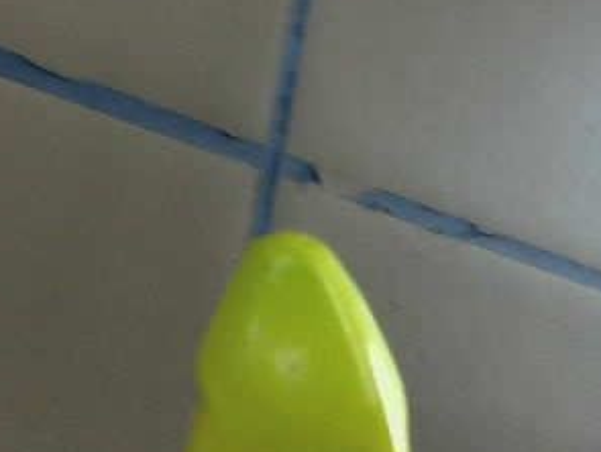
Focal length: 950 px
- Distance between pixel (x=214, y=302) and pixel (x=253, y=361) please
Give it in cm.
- Just about 23.5 centimetres.
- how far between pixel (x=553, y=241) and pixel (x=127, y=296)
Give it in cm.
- Around 25.3 centimetres.
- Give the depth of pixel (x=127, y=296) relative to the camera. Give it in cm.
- It's about 35.3 centimetres away.
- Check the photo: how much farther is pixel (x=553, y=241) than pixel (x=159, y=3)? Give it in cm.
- It's 15.4 centimetres deeper.
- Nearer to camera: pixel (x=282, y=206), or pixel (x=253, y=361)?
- pixel (x=253, y=361)
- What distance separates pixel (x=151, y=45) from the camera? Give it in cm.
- That's 35.6 centimetres.
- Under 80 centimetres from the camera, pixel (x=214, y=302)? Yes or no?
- yes
